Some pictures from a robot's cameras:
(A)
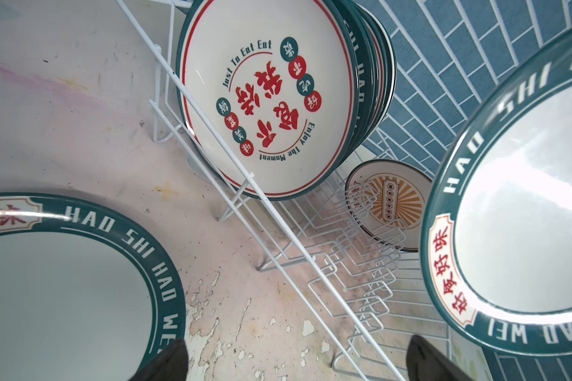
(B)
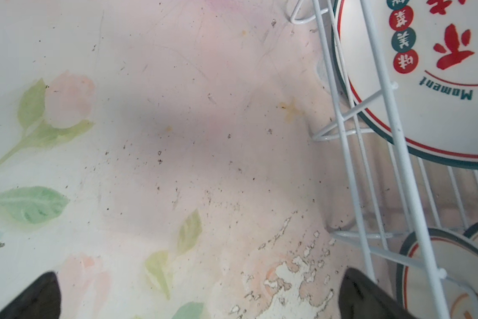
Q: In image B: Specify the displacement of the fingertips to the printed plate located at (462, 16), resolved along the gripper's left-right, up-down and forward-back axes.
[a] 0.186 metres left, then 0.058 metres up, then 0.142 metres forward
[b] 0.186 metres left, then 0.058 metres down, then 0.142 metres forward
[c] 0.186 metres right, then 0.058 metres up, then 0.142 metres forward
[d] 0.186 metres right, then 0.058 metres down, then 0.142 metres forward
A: c
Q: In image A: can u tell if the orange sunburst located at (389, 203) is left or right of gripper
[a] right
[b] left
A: a
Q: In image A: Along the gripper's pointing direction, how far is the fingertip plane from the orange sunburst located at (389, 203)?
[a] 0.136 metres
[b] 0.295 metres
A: b
